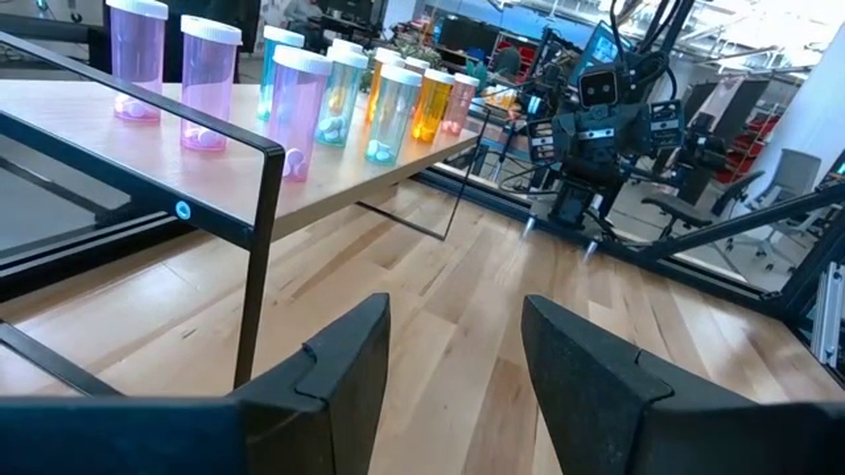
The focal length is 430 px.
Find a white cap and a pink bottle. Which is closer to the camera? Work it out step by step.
White cap: at (203, 28), depth ≈ 19.5 cm
Pink bottle: at (139, 66), depth ≈ 22.2 cm
Compare the depths: 19.5 < 22.2
Closer to the camera: white cap
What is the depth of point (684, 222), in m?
0.69
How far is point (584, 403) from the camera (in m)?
0.08
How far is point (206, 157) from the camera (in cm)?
21.3
